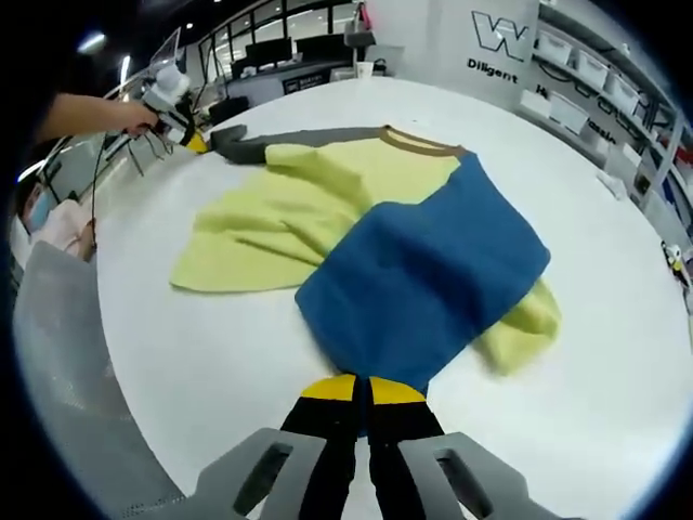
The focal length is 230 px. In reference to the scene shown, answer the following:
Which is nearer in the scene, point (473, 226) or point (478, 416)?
point (478, 416)

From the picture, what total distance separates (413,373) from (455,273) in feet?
0.22

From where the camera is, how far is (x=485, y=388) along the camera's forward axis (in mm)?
123

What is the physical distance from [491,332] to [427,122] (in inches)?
16.05

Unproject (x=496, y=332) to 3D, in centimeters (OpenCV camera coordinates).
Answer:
(9.5, 4.2, 13.5)

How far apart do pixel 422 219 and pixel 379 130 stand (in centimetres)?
24.2

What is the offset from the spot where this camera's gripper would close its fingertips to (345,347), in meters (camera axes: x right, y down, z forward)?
(-0.019, -0.011, 0.003)

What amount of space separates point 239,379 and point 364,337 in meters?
0.09

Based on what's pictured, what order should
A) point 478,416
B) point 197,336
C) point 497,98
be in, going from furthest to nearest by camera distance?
point 497,98
point 197,336
point 478,416

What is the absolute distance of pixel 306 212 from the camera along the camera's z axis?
0.20 meters

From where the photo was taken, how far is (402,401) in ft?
0.27

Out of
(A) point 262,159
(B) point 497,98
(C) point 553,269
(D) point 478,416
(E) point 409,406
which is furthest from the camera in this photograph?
(B) point 497,98

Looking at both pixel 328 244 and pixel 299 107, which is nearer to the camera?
pixel 328 244

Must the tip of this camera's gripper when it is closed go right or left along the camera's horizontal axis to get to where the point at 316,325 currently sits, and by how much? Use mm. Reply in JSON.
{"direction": "left", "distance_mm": 38}

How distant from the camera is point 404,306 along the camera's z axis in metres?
0.14

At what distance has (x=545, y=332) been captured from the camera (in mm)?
118

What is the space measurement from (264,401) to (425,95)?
2.619 ft

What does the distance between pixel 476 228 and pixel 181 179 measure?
436 millimetres

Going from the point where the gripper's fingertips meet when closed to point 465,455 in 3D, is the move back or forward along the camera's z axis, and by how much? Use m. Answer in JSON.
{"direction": "back", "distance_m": 0.083}

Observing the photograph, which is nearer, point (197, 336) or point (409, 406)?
point (409, 406)

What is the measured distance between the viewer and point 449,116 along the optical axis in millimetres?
414

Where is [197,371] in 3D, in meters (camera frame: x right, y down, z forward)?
(-0.119, 0.073, 0.126)

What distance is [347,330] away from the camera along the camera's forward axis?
0.14m

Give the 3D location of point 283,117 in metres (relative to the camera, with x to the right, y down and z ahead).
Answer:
(-0.165, -0.335, 0.398)

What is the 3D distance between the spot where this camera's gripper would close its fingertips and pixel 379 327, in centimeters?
2.3

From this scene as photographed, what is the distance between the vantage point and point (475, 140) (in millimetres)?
338

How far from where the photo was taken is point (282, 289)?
0.17 metres
